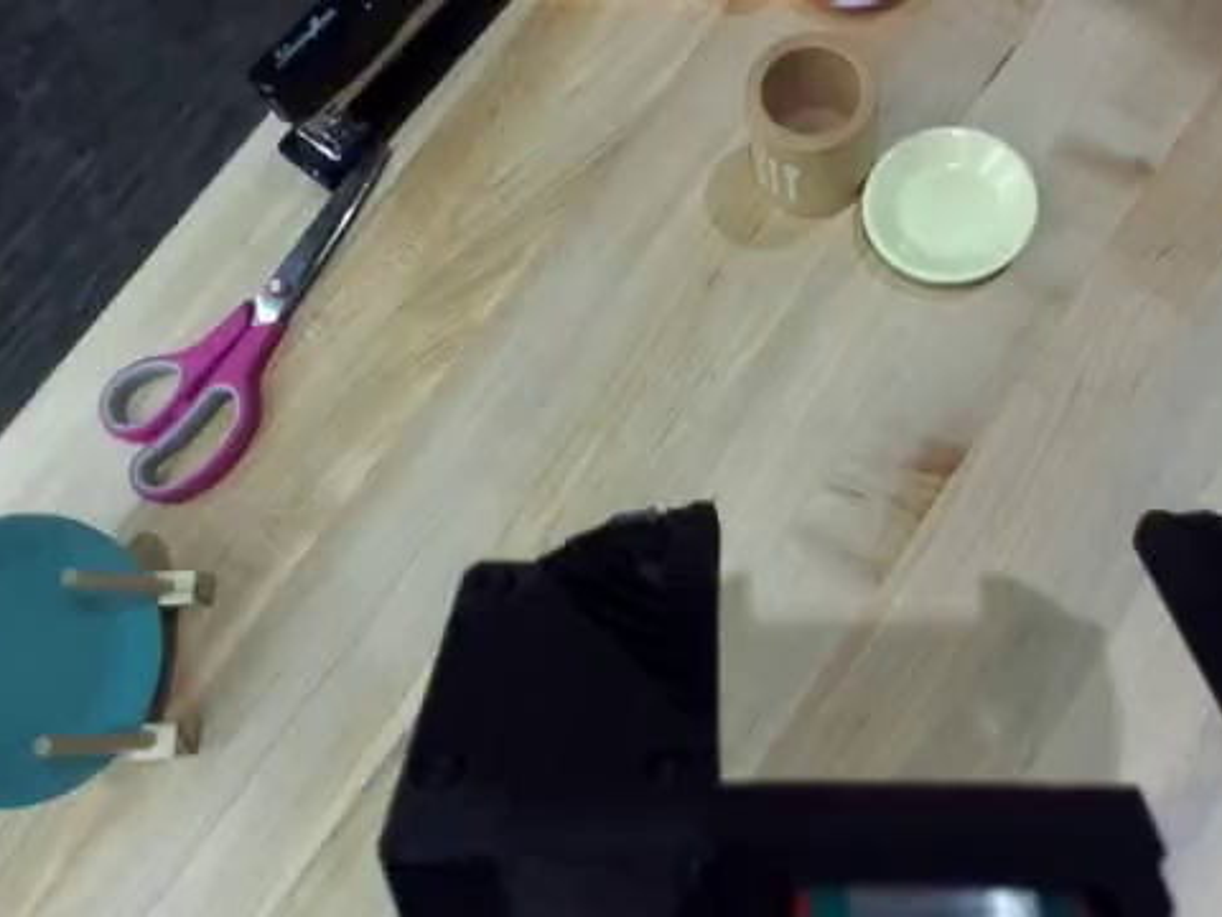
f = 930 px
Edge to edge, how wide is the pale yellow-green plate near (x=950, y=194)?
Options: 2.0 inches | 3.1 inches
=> 3.1 inches
